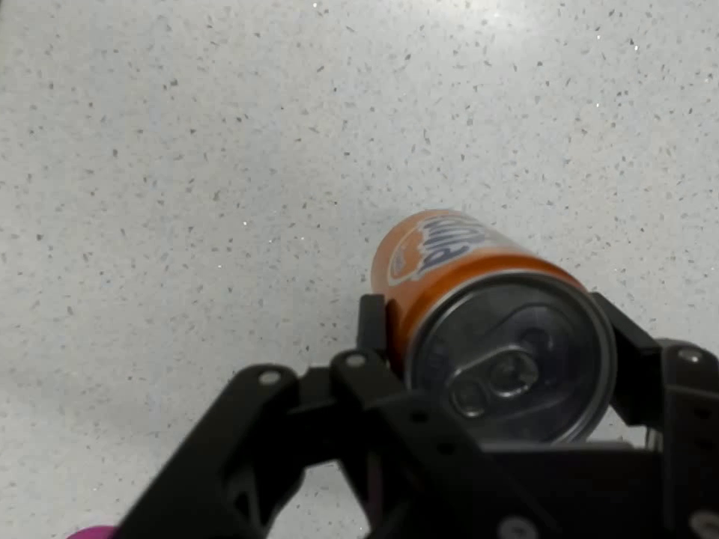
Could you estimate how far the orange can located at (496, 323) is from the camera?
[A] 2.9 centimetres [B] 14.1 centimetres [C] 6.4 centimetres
[B]

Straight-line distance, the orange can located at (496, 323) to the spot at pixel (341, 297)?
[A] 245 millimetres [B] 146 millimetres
[B]

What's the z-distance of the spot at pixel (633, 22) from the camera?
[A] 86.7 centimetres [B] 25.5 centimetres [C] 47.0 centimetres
[B]

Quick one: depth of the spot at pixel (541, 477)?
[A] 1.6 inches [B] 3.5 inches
[B]

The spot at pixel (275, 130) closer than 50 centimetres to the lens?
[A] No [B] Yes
[B]

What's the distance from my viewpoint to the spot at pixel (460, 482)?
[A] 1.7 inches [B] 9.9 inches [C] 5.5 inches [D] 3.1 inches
[D]

